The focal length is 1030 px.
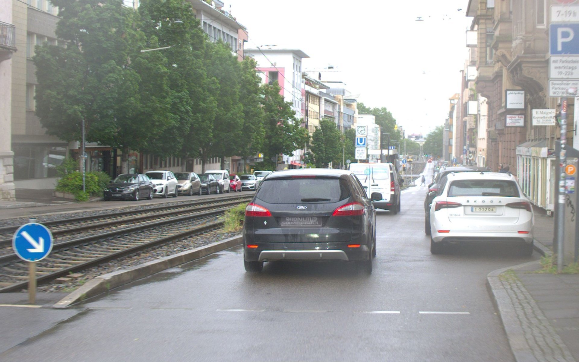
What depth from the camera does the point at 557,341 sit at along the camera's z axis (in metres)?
8.66

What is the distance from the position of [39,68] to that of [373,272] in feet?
155

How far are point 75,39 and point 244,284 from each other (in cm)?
4487

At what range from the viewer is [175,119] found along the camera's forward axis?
62.1 metres

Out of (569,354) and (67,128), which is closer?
(569,354)

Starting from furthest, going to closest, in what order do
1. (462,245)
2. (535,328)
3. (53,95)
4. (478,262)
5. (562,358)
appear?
(53,95), (462,245), (478,262), (535,328), (562,358)

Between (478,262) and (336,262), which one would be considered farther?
(478,262)

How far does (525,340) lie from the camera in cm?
905

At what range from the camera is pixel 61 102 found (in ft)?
174

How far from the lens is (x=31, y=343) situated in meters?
9.13

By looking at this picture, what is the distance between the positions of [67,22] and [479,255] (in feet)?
136

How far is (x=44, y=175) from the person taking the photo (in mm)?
65765

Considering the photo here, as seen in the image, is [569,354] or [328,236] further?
[328,236]

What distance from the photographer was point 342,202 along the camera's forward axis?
13.4 metres

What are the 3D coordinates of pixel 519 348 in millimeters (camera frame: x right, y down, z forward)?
(1944, 1429, 8663)

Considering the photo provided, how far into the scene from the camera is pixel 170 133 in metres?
69.1

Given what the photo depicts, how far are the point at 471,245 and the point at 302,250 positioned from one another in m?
4.84

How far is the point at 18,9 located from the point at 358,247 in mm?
36404

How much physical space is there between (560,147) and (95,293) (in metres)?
23.7

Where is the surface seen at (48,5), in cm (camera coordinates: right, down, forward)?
(-1384, -987, 5979)

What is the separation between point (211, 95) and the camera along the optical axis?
77267mm

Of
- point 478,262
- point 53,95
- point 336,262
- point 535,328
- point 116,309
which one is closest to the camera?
point 535,328

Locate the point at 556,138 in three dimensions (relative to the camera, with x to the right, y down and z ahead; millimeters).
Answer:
(9464, -1358, 36379)
